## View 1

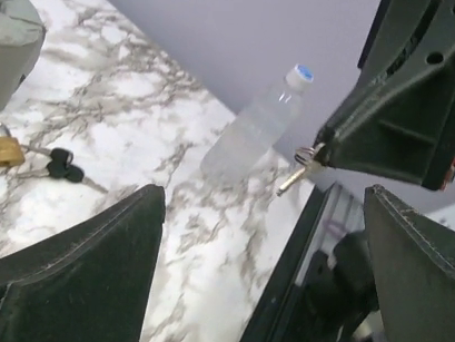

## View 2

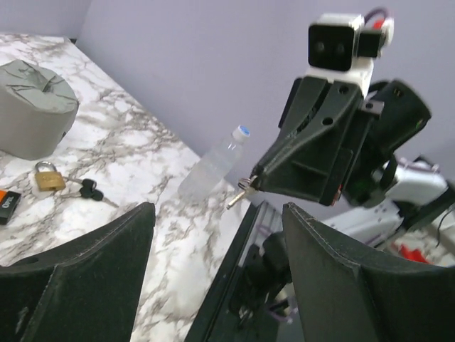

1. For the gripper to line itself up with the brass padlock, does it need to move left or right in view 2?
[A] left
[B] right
A
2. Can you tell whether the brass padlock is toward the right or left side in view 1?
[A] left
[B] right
A
